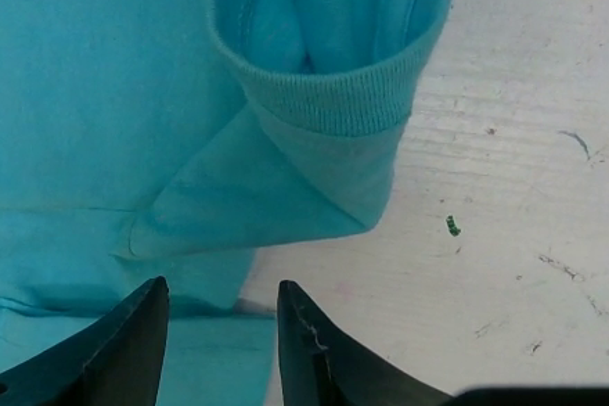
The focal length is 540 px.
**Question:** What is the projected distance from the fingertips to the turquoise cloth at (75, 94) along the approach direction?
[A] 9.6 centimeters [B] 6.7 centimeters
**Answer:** [B] 6.7 centimeters

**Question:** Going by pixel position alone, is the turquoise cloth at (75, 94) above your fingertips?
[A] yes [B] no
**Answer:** [A] yes

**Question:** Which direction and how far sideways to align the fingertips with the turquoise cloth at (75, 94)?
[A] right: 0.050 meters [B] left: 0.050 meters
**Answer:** [B] left: 0.050 meters

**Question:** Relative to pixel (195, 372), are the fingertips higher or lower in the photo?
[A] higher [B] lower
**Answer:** [A] higher

